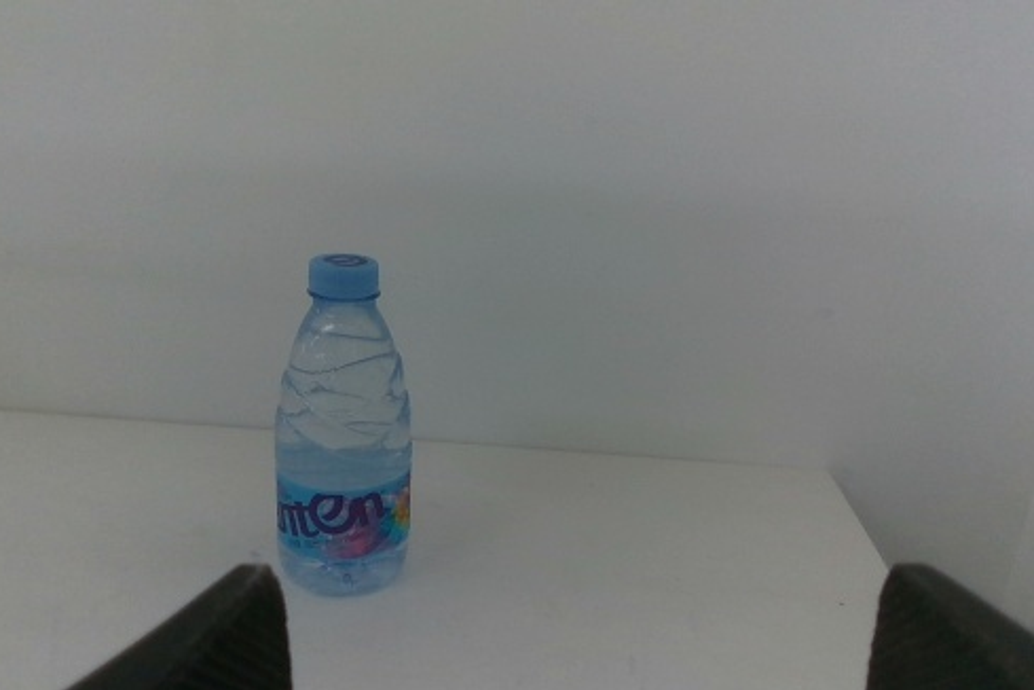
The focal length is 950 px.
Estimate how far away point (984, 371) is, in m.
0.635
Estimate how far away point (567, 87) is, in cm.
57.9
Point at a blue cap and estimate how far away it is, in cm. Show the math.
Pixel: (345, 274)
Opposite edges: (309, 277), (377, 277)
Size in pixels = 377 − 309 = 68 px
True size ≈ 3.0 cm
Distance = focal length × true size ÷ size in pixels = 950 × 3.0 ÷ 68 = 41.9 cm
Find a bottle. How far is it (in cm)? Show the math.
Pixel: (345, 447)
Opposite edges: (343, 255), (343, 593)
Size in pixels = 593 − 255 = 338 px
True size ≈ 16.4 cm
Distance = focal length × true size ÷ size in pixels = 950 × 16.4 ÷ 338 = 46.1 cm
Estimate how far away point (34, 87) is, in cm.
58.4
